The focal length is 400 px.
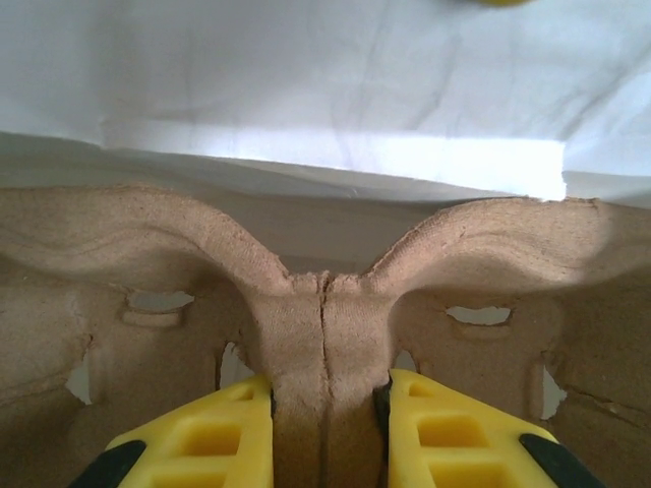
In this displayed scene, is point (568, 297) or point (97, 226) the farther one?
point (568, 297)

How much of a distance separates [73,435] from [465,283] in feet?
0.363

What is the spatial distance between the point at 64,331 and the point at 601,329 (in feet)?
0.487

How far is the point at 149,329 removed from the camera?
10.6 cm

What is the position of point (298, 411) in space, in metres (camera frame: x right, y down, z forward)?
(-0.005, 0.032, 0.076)

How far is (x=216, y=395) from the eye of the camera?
0.256ft

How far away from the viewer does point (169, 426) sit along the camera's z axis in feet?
0.218

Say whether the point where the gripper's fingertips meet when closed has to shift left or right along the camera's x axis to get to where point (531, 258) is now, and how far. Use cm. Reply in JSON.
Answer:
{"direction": "right", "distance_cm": 4.4}

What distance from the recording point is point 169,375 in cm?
10.5

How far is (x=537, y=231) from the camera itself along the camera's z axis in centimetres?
8.5

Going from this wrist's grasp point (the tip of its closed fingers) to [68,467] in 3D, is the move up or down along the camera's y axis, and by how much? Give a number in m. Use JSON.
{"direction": "down", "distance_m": 0.025}

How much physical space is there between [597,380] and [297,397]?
0.301 ft

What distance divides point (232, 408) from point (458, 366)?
67mm

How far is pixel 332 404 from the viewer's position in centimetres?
7.6

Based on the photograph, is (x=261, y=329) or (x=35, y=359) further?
(x=35, y=359)

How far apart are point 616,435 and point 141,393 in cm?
13.0

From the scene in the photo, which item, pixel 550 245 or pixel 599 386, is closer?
pixel 550 245

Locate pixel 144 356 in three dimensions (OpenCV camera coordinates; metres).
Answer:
(-0.048, 0.030, 0.105)

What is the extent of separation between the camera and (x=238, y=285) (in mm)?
82

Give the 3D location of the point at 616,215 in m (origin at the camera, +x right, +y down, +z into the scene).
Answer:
(0.064, -0.006, 0.087)

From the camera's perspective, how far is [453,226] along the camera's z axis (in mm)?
81

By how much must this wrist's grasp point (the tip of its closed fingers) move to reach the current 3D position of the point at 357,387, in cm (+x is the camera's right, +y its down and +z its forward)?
(0.5, -0.7, -1.6)

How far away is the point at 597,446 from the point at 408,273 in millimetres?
85

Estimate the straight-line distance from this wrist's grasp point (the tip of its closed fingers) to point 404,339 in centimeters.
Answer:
2.7

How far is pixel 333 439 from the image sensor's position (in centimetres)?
7.6
